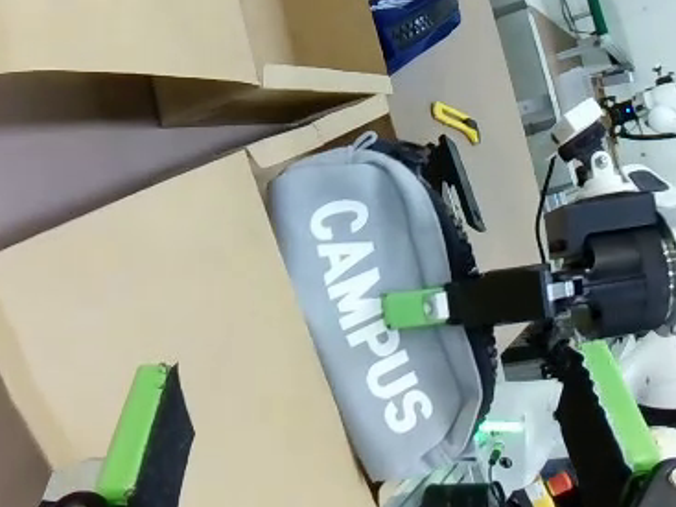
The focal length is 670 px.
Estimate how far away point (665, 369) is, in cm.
88.9
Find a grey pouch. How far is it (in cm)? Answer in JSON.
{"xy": [356, 227], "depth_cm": 40.5}
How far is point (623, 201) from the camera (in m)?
0.399
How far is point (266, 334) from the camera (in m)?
0.344
